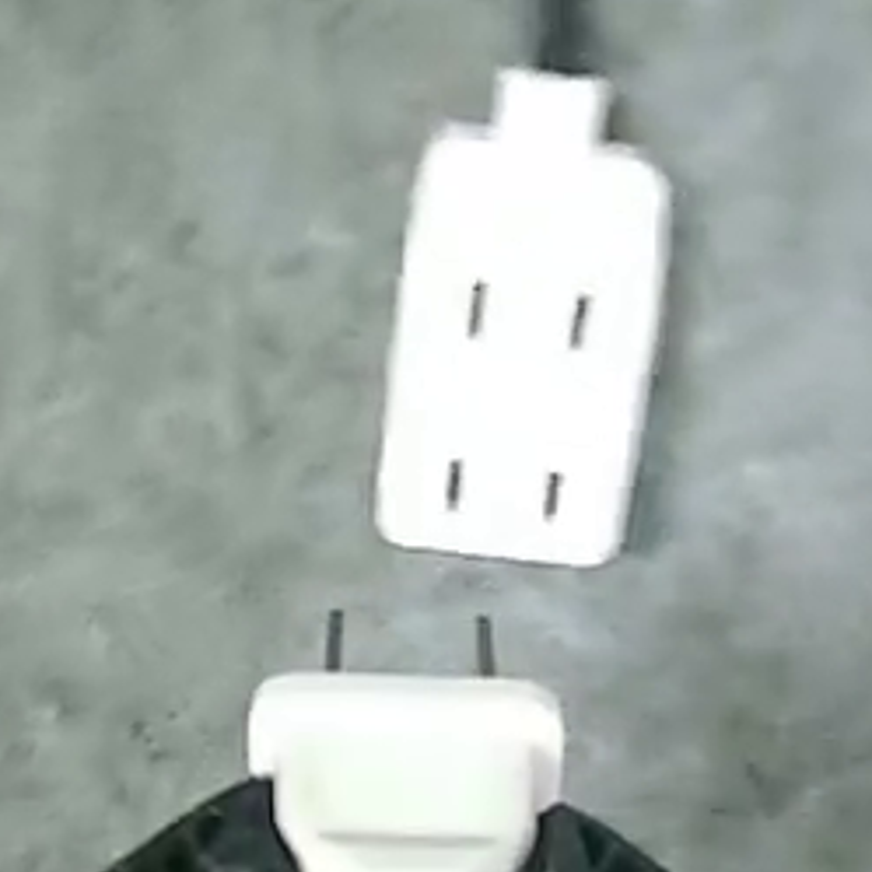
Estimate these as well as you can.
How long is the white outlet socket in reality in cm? Maybe 6.3 cm.
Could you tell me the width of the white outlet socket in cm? The white outlet socket: about 3.4 cm.
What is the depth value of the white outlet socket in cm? 20.6 cm, roughly.
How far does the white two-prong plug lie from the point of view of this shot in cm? Looks like 12.8 cm.
